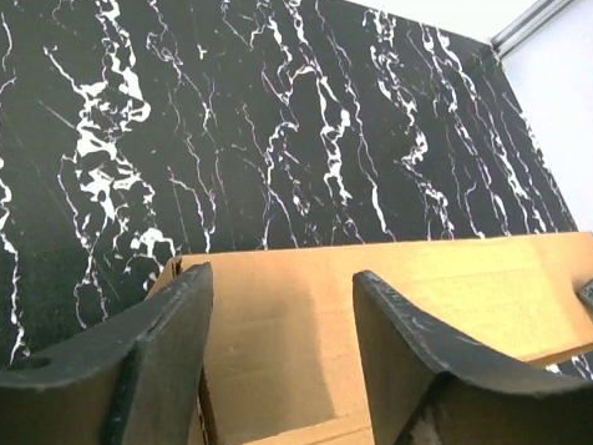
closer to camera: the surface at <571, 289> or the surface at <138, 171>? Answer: surface at <571, 289>
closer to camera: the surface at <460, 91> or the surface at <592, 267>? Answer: surface at <592, 267>
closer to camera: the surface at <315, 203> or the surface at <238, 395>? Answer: surface at <238, 395>
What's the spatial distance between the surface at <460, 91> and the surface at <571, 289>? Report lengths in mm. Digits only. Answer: 457
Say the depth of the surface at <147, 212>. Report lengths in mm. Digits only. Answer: 349
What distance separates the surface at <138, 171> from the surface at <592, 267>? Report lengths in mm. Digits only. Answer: 302
